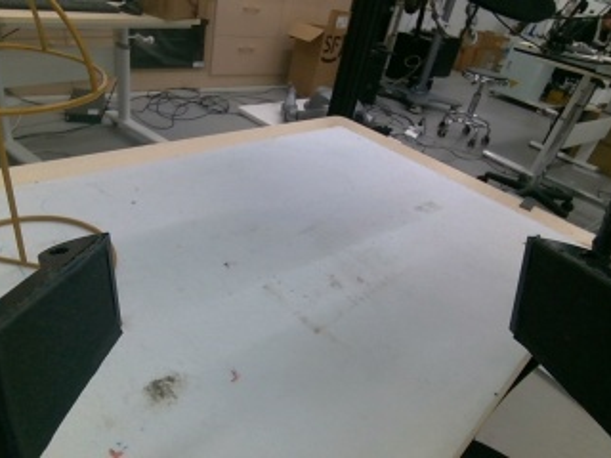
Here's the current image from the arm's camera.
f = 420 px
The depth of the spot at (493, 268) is 54 centimeters.
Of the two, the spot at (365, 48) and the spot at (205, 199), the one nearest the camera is the spot at (205, 199).
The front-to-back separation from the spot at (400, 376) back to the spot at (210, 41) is 248 centimeters.
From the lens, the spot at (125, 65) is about 199 centimeters away.
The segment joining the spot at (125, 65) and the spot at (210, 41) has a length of 102 centimeters.
